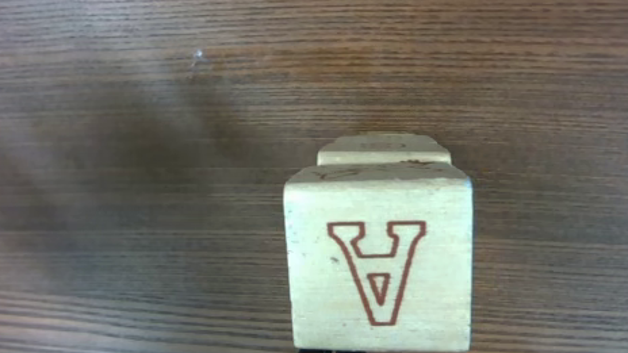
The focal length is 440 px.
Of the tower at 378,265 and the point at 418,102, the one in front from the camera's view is the tower at 378,265.
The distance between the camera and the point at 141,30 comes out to 9 inches.
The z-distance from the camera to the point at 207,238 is 9 inches.
